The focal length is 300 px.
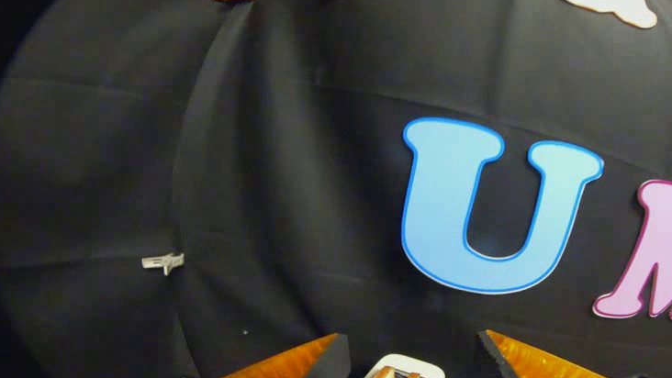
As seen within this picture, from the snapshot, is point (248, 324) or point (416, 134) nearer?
point (416, 134)

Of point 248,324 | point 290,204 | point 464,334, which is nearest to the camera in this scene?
point 464,334

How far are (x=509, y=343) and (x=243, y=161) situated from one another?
0.597m

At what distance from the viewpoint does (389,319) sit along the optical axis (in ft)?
1.638

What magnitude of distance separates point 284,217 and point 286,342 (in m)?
0.358

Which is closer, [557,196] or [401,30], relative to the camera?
[557,196]

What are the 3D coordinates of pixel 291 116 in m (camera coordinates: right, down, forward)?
(-0.093, -0.161, 0.561)

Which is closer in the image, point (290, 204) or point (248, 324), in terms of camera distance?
point (290, 204)

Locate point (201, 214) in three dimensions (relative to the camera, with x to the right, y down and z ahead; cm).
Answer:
(-31.8, 6.1, 63.4)

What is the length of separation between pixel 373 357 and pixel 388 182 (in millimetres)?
414

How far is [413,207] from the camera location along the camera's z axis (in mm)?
473

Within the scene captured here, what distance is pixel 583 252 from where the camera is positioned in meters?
0.338

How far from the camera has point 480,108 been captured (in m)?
0.417

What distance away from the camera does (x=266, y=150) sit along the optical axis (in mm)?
582

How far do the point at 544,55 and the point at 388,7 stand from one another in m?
0.316

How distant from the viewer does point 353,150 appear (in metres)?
0.522

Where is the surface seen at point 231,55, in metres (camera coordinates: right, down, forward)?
(-0.264, -0.348, 0.596)

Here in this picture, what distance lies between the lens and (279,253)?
583mm

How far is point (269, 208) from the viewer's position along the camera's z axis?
1.923 ft

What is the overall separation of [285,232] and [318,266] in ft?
0.322

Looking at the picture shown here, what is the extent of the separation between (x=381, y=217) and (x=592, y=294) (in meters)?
0.415

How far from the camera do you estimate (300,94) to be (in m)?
0.558

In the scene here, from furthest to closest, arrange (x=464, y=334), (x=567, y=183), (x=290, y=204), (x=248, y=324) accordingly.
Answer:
(x=248, y=324) > (x=290, y=204) > (x=464, y=334) > (x=567, y=183)
